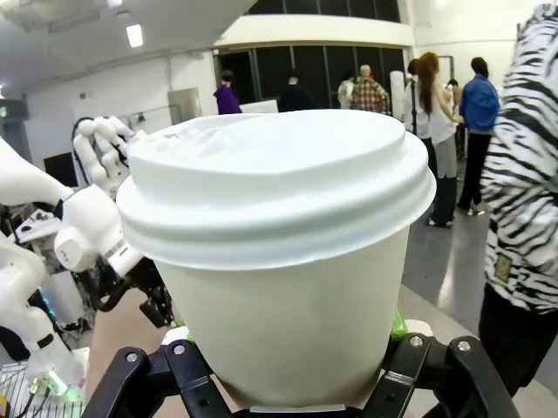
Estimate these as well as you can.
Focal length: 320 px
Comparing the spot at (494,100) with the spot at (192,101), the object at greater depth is the spot at (192,101).
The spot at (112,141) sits 2.28 m from the camera.
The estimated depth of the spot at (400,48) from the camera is 6.50 m.
